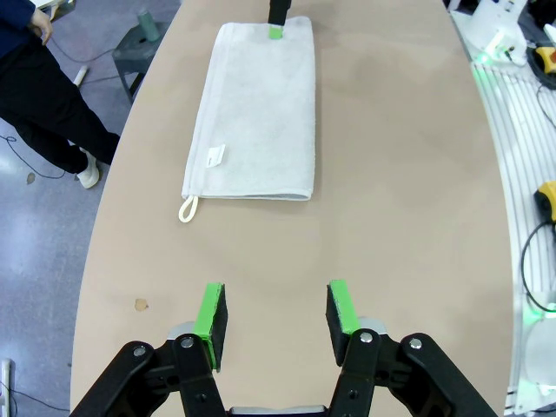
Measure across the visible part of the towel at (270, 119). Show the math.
Physical span ≈ 17.5 cm
Endpoints: (196, 119), (314, 119)
Apparent span = 314 - 196 = 118 px
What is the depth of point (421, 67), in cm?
47.2
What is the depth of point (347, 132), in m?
0.430
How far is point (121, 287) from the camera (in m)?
0.371
